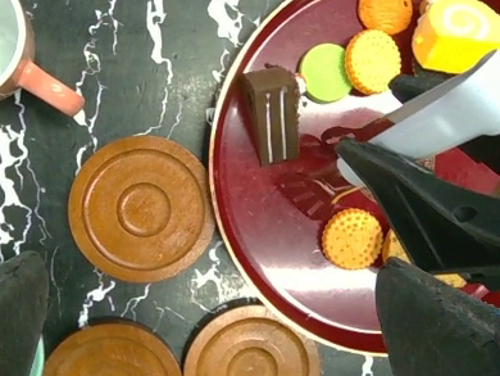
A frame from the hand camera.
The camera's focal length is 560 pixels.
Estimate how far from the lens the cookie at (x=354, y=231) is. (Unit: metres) 0.428 m
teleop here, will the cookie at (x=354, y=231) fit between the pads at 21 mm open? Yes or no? No
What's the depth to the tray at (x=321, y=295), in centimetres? 44.2 cm
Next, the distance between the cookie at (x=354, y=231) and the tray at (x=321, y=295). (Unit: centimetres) 5.9 cm
